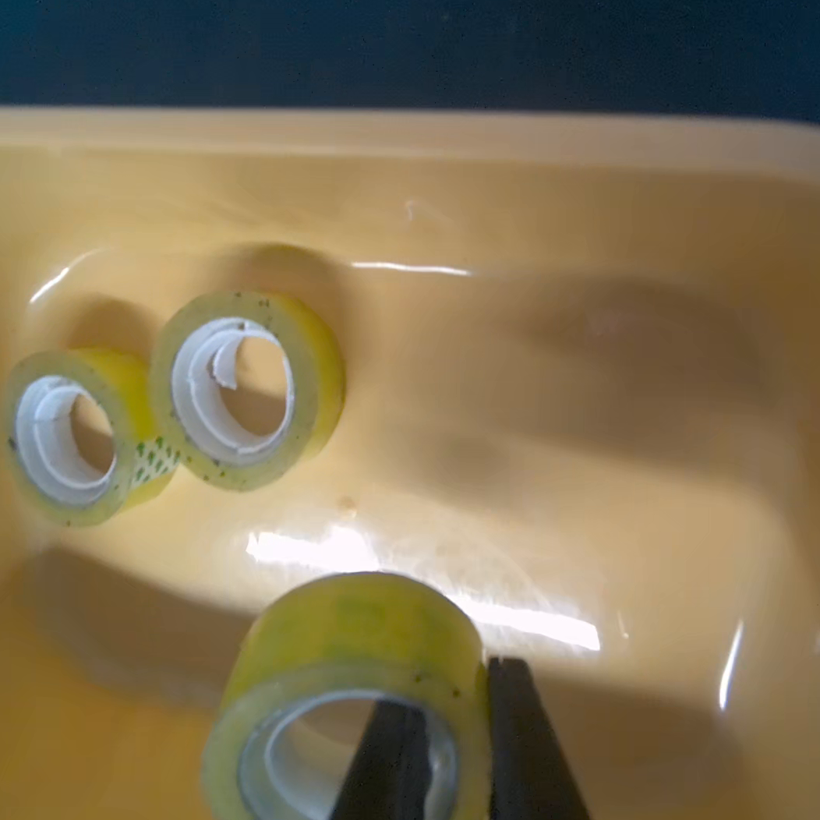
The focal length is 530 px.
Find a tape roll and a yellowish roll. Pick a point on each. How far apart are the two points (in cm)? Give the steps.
Tape roll: at (240, 460), depth ≈ 13.7 cm
Yellowish roll: at (73, 493), depth ≈ 15.2 cm
Difference in the image plane ≈ 5.5 cm
Depth difference = 15.2 − 13.7 = 1.5 cm
Straight-line distance = √(difference in the image plane² + depth difference²) = √(5.5² + 1.5²) = 5.7 cm
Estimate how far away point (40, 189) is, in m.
0.131
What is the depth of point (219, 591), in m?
0.168
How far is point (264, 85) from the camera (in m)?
0.142
